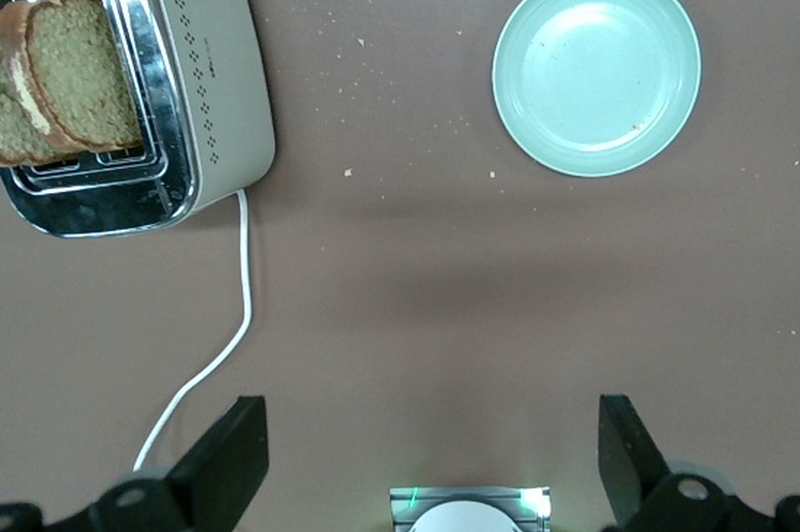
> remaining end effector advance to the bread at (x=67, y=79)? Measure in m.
0.219 metres
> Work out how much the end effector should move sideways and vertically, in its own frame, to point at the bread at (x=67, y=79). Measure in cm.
25.9 centimetres to the left, 12.0 centimetres up
